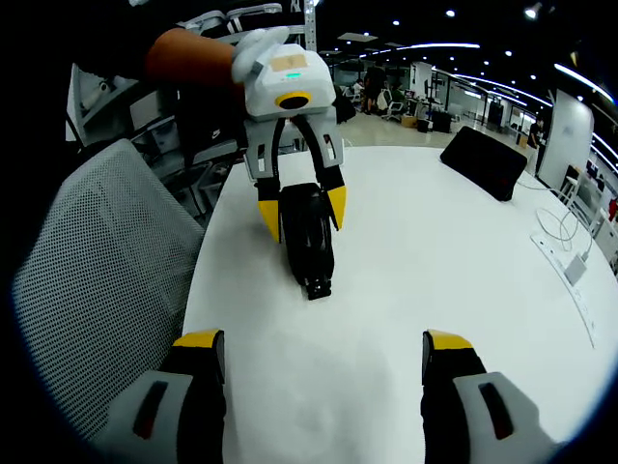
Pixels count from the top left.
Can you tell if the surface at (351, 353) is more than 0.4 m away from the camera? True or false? False.
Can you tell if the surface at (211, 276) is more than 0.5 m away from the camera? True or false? False.
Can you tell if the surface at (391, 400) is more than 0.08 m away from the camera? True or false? True.
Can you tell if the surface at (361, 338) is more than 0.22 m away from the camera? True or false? False.
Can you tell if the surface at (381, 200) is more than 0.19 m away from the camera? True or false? True.
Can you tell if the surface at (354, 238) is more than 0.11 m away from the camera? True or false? True.
